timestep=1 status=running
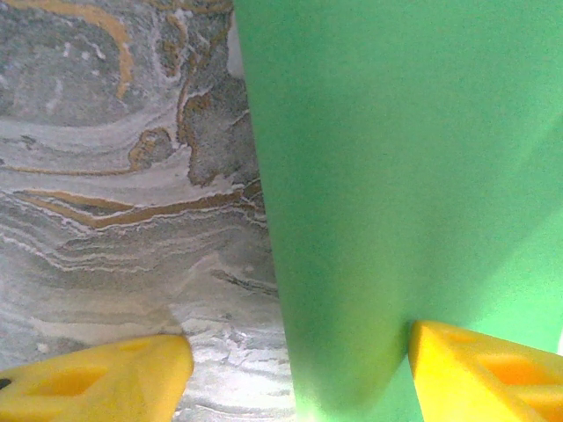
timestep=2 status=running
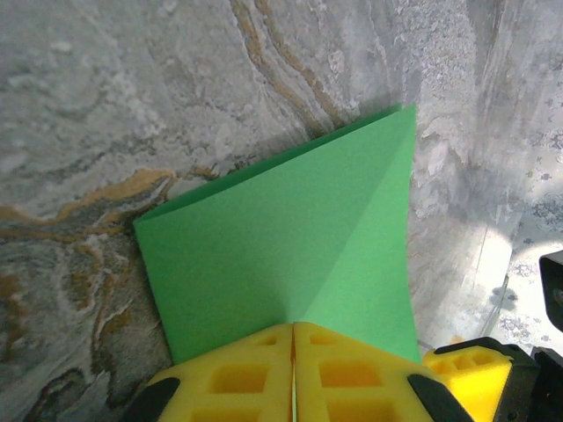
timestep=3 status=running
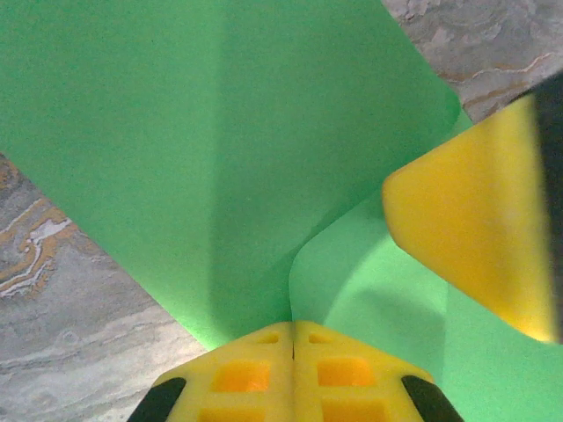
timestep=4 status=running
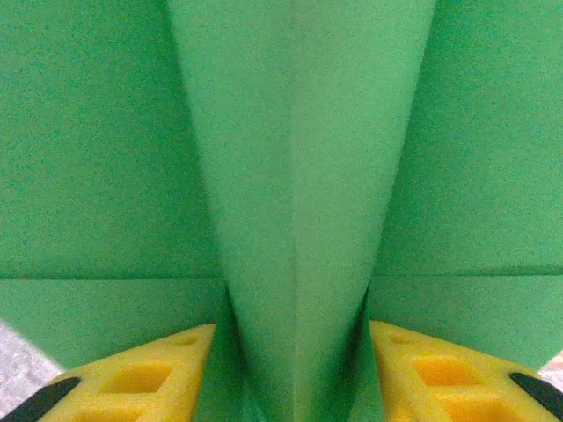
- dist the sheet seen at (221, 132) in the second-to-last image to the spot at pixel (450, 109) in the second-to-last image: 0.066 m.
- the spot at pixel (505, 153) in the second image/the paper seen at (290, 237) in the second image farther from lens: The spot at pixel (505, 153) in the second image.
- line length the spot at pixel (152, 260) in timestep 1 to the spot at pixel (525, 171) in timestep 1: 0.091 m.
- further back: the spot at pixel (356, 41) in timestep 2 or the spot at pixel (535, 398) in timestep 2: The spot at pixel (535, 398) in timestep 2.
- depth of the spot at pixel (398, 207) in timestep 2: 0.124 m.
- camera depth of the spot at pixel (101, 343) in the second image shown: 0.056 m.
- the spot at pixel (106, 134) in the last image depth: 0.066 m.
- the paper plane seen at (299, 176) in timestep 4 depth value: 0.056 m.
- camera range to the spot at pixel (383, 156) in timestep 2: 0.109 m.
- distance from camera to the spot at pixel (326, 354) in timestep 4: 0.079 m.
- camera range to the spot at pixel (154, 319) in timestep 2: 0.063 m.
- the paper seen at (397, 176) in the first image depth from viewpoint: 0.076 m.
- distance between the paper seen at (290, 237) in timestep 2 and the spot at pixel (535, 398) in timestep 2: 0.195 m.
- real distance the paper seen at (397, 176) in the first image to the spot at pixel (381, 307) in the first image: 0.035 m.
